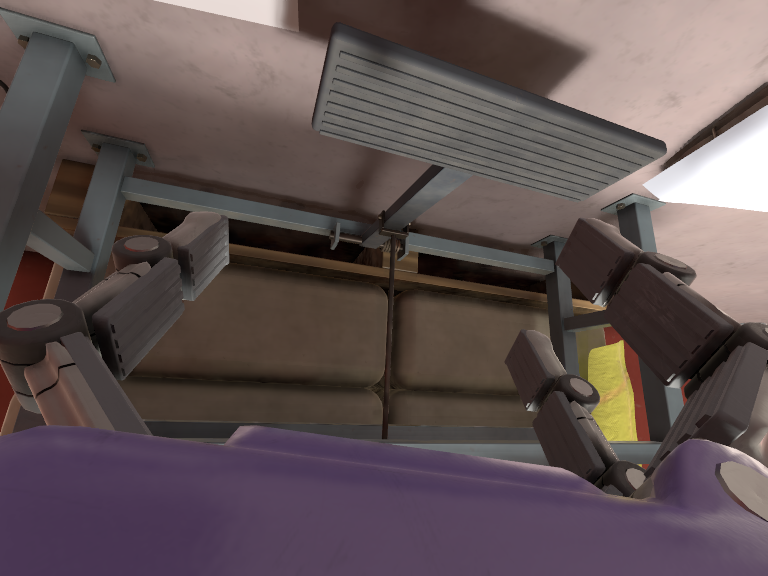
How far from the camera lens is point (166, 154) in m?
0.629

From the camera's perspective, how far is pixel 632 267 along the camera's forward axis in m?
0.112

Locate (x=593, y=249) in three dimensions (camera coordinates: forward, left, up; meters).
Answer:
(0.123, -0.072, 0.013)

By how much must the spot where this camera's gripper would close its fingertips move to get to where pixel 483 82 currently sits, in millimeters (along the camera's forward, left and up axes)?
(126, -74, 149)

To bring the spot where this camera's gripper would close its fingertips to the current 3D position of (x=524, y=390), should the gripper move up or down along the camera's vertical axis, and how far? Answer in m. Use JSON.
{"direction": "down", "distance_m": 0.051}

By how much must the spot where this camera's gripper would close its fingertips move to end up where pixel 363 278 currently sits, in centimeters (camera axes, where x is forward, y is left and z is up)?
(67.6, 4.9, 1.4)

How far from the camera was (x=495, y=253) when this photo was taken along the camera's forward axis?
0.818m

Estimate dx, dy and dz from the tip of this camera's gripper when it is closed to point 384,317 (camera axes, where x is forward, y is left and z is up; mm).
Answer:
(663, 1, -74)

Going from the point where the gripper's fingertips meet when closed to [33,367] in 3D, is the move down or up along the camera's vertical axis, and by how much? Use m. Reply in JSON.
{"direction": "down", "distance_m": 0.023}

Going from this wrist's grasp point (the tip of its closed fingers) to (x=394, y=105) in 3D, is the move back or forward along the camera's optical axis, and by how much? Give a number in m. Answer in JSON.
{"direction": "forward", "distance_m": 0.146}

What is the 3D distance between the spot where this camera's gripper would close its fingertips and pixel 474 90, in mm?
204

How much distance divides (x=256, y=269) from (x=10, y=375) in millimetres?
700

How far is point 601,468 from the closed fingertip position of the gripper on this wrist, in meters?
0.096

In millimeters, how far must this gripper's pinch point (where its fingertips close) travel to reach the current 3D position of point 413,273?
692

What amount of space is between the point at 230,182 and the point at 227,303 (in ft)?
0.784

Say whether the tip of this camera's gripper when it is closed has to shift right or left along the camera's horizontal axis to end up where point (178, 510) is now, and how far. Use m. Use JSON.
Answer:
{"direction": "left", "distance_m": 0.017}

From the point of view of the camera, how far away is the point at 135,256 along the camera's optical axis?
10.0 centimetres

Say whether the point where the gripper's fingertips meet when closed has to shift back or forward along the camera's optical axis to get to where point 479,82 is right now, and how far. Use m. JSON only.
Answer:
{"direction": "forward", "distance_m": 0.125}

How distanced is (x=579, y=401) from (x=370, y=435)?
1.804ft

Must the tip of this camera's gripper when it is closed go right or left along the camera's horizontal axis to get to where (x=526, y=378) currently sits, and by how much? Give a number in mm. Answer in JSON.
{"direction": "right", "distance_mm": 58}
